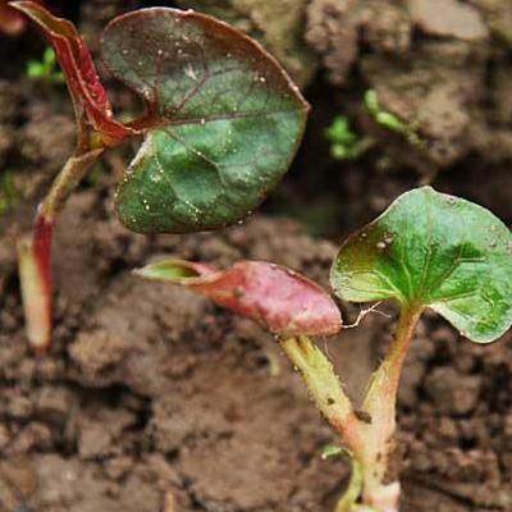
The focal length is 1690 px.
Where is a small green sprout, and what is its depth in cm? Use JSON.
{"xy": [391, 119], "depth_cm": 22.7}
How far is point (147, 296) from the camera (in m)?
0.23
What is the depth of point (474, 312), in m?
0.19
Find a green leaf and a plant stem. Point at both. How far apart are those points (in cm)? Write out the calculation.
Green leaf: at (201, 120), depth ≈ 18.9 cm
Plant stem: at (42, 251), depth ≈ 21.4 cm
Offset across the image ≈ 2.7 cm
Depth offset = 21.4 - 18.9 = 2.5 cm
Straight-line distance = √(offset across the image² + depth offset²) = √(2.7² + 2.5²) = 3.7 cm
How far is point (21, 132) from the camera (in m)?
0.23
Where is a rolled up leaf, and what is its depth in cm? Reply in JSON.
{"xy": [259, 293], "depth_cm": 18.5}
